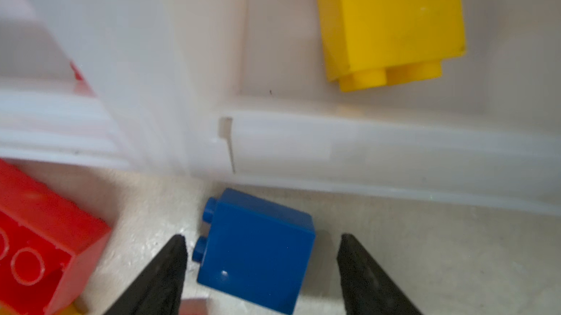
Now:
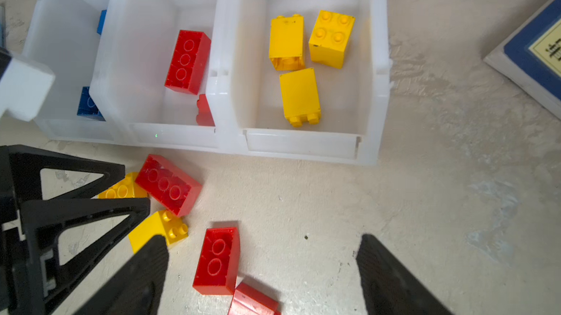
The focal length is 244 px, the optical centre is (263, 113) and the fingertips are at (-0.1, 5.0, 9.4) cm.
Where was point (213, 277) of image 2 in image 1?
out of view
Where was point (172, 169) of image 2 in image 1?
[11, 208]
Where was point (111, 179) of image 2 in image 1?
out of view
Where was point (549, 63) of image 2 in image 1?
out of view
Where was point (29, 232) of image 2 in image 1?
out of view
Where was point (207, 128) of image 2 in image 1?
[94, 104]
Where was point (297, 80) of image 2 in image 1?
out of view
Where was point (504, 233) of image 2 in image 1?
out of view
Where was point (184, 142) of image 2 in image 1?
[34, 142]
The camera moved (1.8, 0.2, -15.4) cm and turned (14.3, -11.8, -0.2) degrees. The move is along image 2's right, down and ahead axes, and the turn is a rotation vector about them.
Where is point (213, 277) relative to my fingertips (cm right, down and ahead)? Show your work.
Same point in image 1: out of view, so can't triangulate
Depth ≈ 21.2 cm
Right of the camera ≈ -4.3 cm
Down from the camera ≈ 13.4 cm
Offset = (right, down, depth) - fingertips = (-4.3, 13.4, 21.2) - (-0.1, 5.0, 9.4) = (-4.2, 8.4, 11.8) cm
Would the fingertips close on that exact spot? no
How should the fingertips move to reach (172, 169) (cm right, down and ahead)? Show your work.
Same point in image 1: (11, 208)
Lens distortion: small
Without the rotation = (11, 208) rotated by (-14.3, 11.8, 0.2) degrees = (75, 261)
Disparity in x = 75 - 172 = -97 px
Pixels from centre = 75 - 263 = -188 px
Depth = (focal length · move right - pixels from centre · move ahead) / disparity = (244 · 1.8 - (-188) · (-15.4)) / (-97) = (439.2 - 2895.2) / (-97) = -2456 / (-97) = 25.3 cm
Right of the camera ≈ -9.4 cm
Down from the camera ≈ 5.5 cm
Offset = (right, down, depth) - fingertips = (-9.4, 5.5, 25.3) - (-0.1, 5.0, 9.4) = (-9.3, 0.5, 15.9) cm
Would the fingertips close on that exact spot? no
